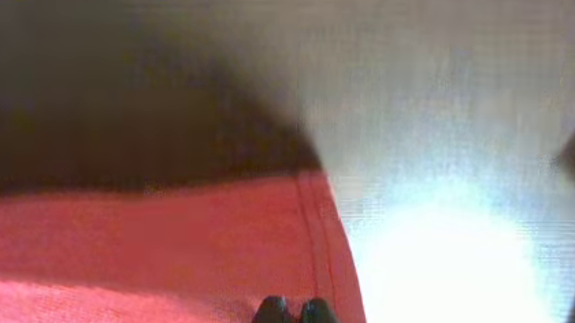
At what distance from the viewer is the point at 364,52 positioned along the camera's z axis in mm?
201

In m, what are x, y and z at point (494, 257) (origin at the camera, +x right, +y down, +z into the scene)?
(0.109, 0.051, 0.230)

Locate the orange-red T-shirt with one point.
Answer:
[65,270]

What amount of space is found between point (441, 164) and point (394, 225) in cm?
3.8

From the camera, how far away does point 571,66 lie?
201 mm

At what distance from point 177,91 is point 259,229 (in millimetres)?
75

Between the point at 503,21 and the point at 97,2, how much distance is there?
0.593 ft

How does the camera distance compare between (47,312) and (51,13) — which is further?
(51,13)

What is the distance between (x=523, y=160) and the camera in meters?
0.215

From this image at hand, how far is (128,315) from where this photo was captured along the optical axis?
17.5 centimetres

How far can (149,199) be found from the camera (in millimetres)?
220

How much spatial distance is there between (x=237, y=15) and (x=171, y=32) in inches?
1.20

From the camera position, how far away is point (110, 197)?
22.2 cm

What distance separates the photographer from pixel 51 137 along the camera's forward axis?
0.703 ft

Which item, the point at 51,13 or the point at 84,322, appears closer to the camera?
the point at 84,322

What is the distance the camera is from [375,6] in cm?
19.5

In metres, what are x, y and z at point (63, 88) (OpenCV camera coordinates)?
(-0.105, -0.034, 0.207)

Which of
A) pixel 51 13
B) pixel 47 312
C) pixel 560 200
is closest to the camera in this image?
pixel 47 312
